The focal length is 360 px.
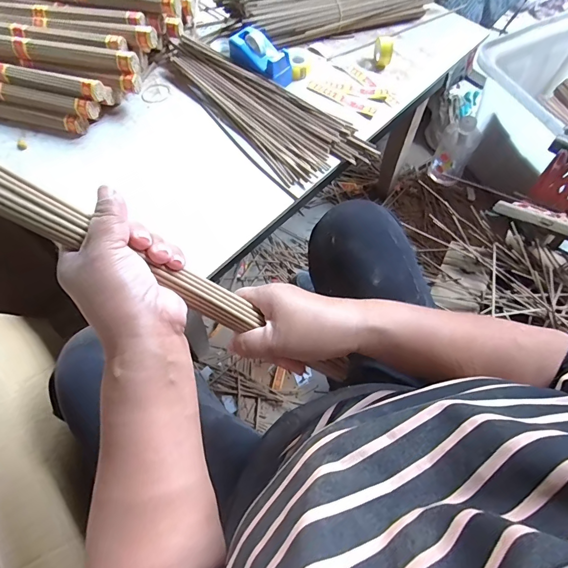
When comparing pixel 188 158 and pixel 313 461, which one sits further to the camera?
pixel 188 158

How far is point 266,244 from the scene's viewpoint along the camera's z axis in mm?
956

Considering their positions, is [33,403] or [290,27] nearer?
[33,403]

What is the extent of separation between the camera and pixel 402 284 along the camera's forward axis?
0.441 metres

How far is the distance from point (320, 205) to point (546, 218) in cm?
54.1

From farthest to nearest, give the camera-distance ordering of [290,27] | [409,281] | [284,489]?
[290,27]
[409,281]
[284,489]

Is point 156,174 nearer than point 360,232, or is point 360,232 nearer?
point 360,232

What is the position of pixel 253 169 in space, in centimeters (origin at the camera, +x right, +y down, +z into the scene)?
(-4.5, -16.6, 52.3)

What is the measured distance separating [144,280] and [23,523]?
12.81 inches

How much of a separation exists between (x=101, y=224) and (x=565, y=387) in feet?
1.108

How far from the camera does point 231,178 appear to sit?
0.529m

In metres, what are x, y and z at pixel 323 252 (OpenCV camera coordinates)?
(0.053, -0.043, 0.487)

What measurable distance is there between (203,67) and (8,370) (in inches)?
20.50

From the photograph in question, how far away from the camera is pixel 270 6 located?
0.600m

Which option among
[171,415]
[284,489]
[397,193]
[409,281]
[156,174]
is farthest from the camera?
[397,193]

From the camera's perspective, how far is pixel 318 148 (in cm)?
52.9

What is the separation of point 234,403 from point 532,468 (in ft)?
2.253

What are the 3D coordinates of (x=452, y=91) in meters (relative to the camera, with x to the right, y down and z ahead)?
(0.493, -0.562, 1.057)

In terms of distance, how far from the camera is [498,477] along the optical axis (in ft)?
0.563

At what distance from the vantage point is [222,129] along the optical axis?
0.549 m

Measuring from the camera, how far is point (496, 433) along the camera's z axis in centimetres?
18.2

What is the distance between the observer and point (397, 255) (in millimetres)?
449

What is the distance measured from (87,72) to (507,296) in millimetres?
758
